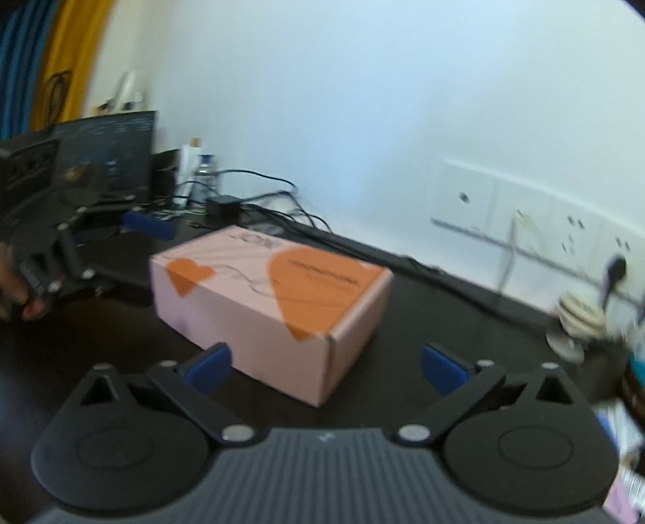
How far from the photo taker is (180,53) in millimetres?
691

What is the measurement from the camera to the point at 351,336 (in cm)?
16.3

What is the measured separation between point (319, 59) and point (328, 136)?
162 mm

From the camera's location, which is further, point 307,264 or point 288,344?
point 307,264

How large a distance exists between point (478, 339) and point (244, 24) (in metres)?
0.80

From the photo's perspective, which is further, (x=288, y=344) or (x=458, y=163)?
(x=458, y=163)

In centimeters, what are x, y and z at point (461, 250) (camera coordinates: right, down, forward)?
(19.9, -3.4, 39.8)

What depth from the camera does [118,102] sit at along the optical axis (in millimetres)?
774

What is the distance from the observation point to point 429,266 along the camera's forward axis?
40.2 cm

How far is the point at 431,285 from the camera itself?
367mm

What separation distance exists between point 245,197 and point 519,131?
1.838 feet

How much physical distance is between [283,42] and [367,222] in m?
0.42

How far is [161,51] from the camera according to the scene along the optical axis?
762mm

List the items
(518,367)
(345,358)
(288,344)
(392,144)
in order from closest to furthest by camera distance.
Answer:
(288,344), (345,358), (518,367), (392,144)

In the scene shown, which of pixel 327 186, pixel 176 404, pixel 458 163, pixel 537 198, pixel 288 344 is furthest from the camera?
pixel 327 186

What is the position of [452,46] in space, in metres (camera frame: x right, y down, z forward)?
(0.188, -0.335, 0.312)

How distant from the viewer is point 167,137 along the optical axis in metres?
0.82

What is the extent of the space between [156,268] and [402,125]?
38.8cm

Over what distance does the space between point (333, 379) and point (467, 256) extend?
309 millimetres

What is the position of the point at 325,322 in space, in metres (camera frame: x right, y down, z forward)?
(0.001, 0.024, 0.146)

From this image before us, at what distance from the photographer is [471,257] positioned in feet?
1.29

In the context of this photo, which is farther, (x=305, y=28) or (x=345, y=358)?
(x=305, y=28)

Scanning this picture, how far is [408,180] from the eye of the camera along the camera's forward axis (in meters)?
0.42
